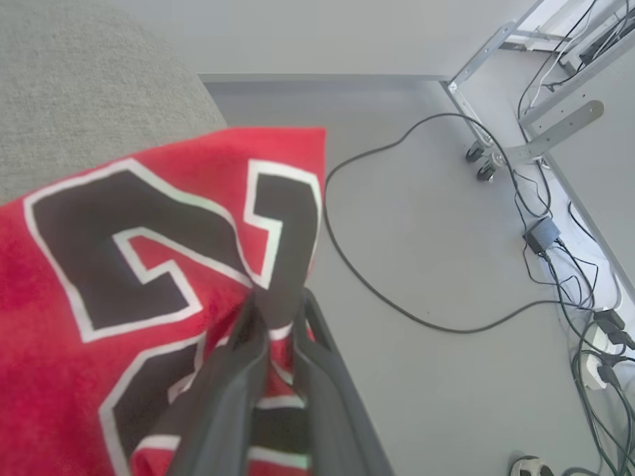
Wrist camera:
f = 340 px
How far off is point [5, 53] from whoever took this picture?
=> 0.197 meters.
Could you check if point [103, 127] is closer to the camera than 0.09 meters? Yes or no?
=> No.
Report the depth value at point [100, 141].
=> 0.197 meters.
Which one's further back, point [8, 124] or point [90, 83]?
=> Point [90, 83].
